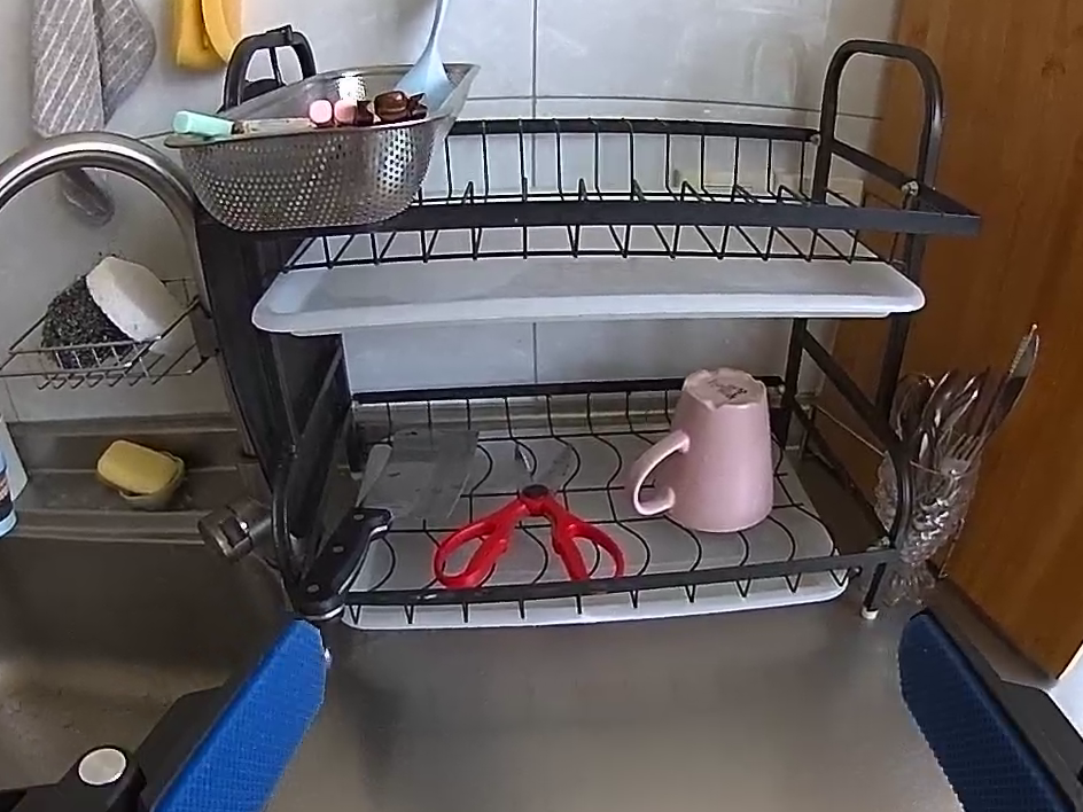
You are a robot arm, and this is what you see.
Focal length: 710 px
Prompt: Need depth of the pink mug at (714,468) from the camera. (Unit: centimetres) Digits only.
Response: 50.5

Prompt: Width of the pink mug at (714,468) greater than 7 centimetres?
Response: Yes

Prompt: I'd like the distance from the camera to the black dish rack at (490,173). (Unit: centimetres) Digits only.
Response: 54.9

